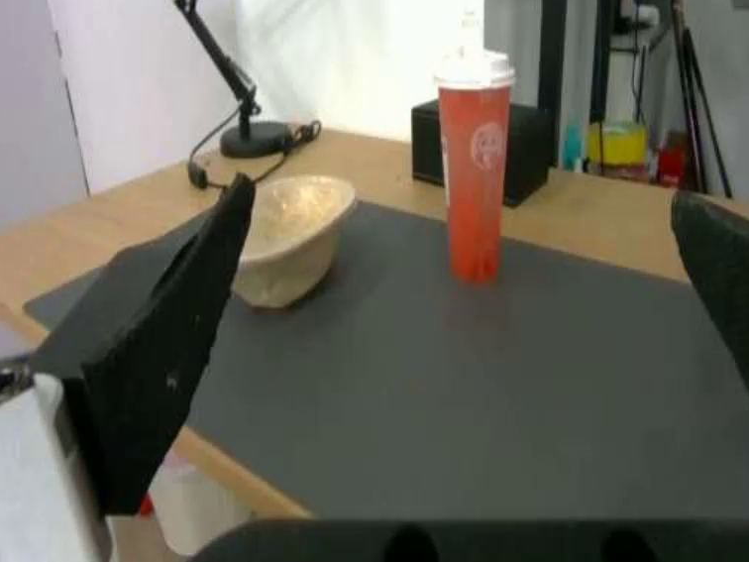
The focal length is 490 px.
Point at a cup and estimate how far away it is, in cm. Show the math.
Pixel: (473, 172)
Endpoints: (441, 143), (506, 149)
Size in the image = √((506 - 441)² + (149 - 143)²) = 65 px
Real size ≈ 7.0 cm
Distance from the camera = focal length · real size / size in the image = 490 · 7.0 / 65 = 52.8 cm
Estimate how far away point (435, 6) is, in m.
0.925
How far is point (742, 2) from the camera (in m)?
1.665
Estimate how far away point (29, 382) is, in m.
0.066
